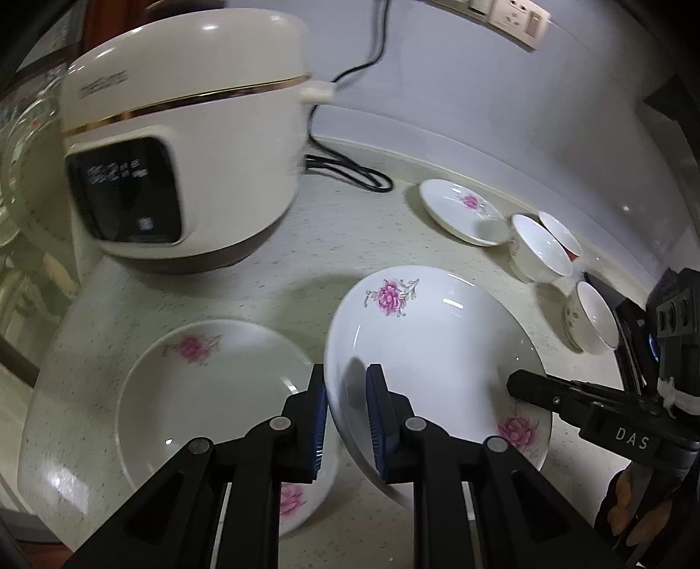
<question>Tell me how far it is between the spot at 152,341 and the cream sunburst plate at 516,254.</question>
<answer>Not in this picture.</answer>
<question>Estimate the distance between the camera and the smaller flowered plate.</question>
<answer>Approximately 14.5cm.</answer>
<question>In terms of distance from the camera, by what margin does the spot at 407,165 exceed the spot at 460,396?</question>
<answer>Approximately 23.3cm.</answer>
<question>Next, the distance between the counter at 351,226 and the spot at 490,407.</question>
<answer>Approximately 22.9cm.</answer>
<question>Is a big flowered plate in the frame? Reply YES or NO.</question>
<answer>YES.</answer>
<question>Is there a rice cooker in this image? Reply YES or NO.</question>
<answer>YES.</answer>
